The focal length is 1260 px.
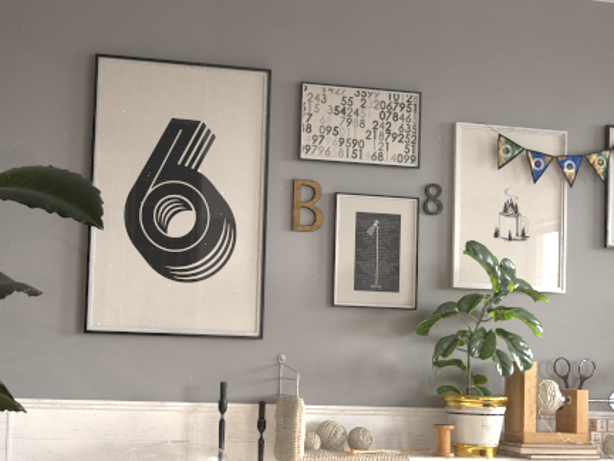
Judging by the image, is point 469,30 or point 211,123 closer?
point 211,123

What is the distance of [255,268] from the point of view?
5.68 metres

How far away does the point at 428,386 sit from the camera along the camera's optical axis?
232 inches

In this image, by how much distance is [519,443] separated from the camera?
572cm

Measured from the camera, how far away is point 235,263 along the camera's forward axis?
18.6ft

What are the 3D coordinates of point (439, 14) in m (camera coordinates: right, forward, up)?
(0.63, 6.09, 1.03)

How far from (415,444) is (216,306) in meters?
1.15

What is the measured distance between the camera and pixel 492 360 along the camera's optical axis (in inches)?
237

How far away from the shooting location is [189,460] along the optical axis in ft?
16.6

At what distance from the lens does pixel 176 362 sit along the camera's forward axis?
5564 mm

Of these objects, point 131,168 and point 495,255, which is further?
point 495,255

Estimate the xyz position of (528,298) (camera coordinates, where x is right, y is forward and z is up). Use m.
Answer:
(1.06, 6.10, -0.33)

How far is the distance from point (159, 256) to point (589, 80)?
7.67ft

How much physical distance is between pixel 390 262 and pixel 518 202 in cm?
72

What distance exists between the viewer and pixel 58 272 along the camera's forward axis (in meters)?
5.45

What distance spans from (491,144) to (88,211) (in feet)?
15.3

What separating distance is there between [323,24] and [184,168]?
969mm

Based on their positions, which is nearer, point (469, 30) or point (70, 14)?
point (70, 14)

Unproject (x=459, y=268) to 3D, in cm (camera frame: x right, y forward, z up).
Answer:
(72, 598, -18)

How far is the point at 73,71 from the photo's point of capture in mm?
5541

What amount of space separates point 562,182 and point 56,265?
97.4 inches
